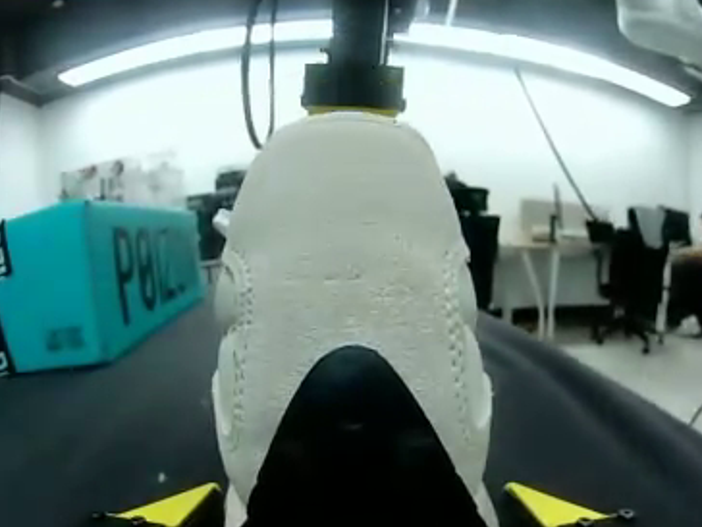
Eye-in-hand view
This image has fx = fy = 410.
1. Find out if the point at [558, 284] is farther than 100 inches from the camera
yep
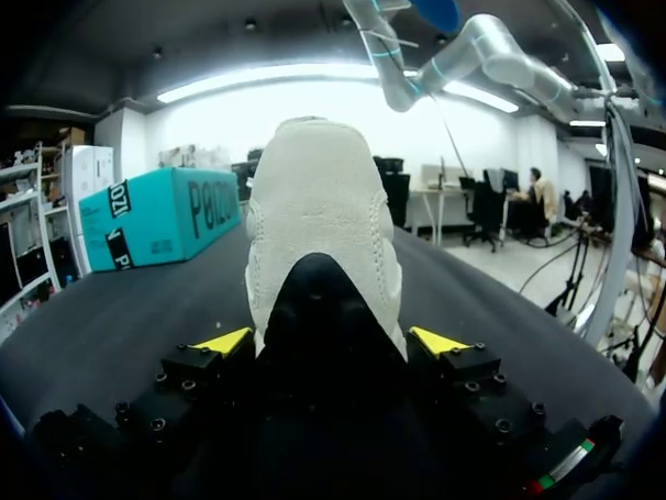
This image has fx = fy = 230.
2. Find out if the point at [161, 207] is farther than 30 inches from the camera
nope
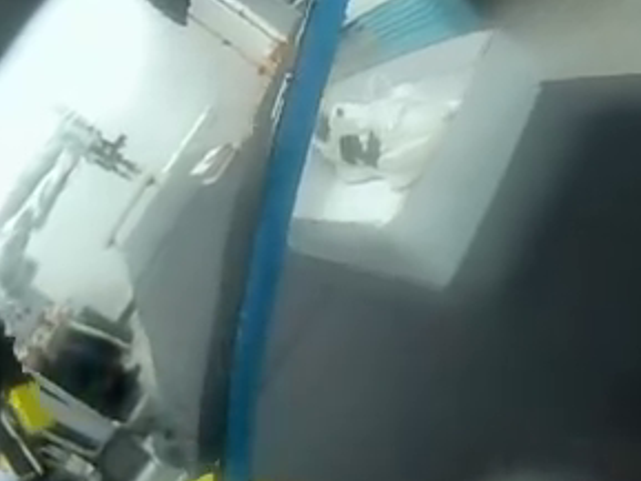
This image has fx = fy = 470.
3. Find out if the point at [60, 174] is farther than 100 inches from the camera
nope
